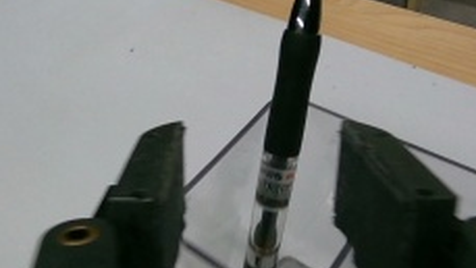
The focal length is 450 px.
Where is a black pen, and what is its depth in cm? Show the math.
Pixel: (300, 44)
Edges: (266, 129), (303, 135)
Span in pixels = √((303 - 266)² + (135 - 129)²) = 37 px
True span ≈ 1.1 cm
Distance = focal length · true span / span in pixels = 450 · 1.1 / 37 = 13.4 cm
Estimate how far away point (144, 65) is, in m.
0.34
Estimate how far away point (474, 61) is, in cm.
33.4
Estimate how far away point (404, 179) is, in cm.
7.4
